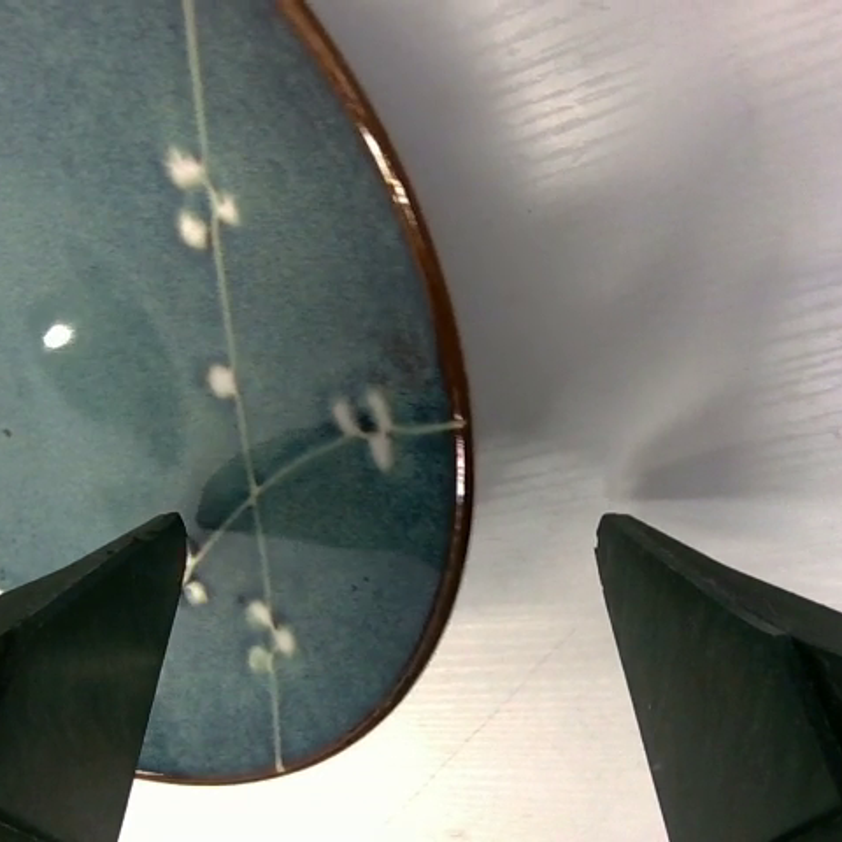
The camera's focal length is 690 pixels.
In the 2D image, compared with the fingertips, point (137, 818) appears lower.
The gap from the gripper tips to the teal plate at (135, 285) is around 7.4 cm.
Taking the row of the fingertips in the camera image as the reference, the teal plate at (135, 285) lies above it.
